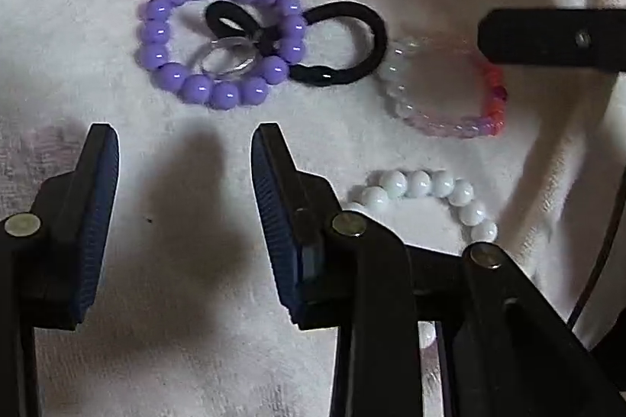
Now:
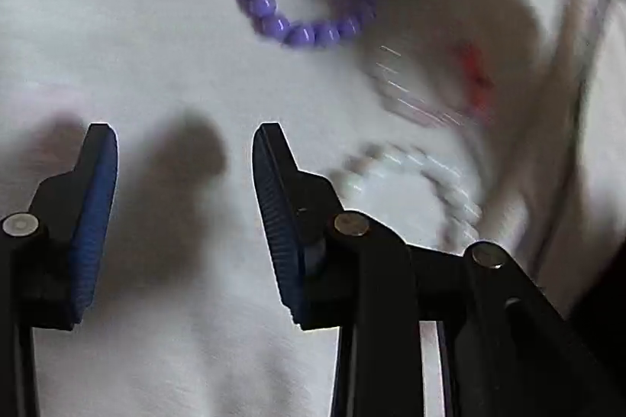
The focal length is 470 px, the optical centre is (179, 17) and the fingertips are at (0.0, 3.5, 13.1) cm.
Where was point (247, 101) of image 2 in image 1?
[247, 128]
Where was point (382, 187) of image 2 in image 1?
[392, 209]
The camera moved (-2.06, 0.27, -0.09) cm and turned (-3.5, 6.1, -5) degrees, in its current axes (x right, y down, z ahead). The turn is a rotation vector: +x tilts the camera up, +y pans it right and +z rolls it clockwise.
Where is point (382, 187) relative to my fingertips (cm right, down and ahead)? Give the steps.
Match in image 1: (392, 209)
Lens distortion: significant, but it mostly cancels in the depth
Without the rotation = (392, 209) rotated by (3.5, -6.1, 5) degrees = (315, 184)
Parallax in x = 315 - 382 = -67 px
Pixels from centre = 315 - 179 = 136 px
Depth = (focal length * move right - pixels from centre * move ahead) / parallax = (470 * (-2.06) - 136 * (-0.09)) / (-67) = (-968.2 - (-12.24)) / (-67) = -955.96 / (-67) = 14.3 cm
Right of the camera: about 7.0 cm
Down from the camera: about 5.8 cm
Offset = (right, down, depth) - fingertips = (7.0, 5.8, 14.3) - (0.0, 3.5, 13.1) = (7.0, 2.3, 1.2) cm
Between the fingers? no
